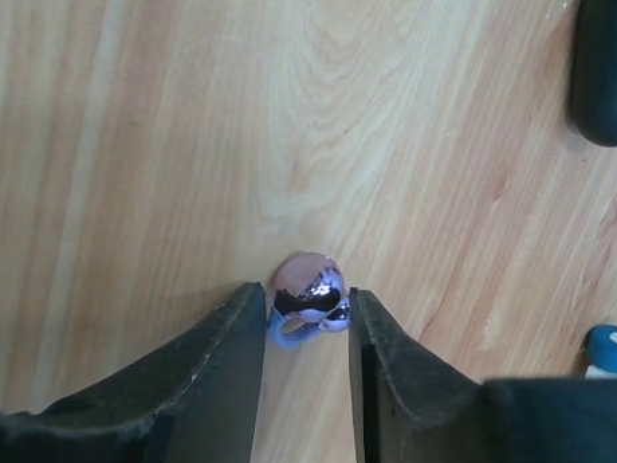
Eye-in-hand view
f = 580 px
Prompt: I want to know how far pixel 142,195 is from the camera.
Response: 124 millimetres

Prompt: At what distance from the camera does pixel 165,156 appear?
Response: 124 millimetres

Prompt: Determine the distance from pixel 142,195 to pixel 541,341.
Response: 215 millimetres

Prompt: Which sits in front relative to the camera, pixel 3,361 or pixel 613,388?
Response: pixel 613,388

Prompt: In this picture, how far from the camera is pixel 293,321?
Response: 155 millimetres

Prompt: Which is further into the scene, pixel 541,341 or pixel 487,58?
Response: pixel 541,341

